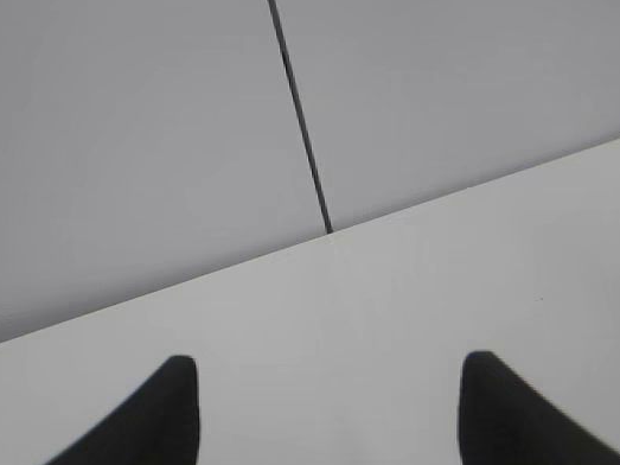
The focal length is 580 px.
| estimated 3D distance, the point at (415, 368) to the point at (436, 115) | 10.3 in |
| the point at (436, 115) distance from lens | 21.3 in |
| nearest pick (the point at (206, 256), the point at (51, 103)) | the point at (51, 103) |
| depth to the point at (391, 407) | 13.8 in |
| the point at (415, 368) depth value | 14.6 in |
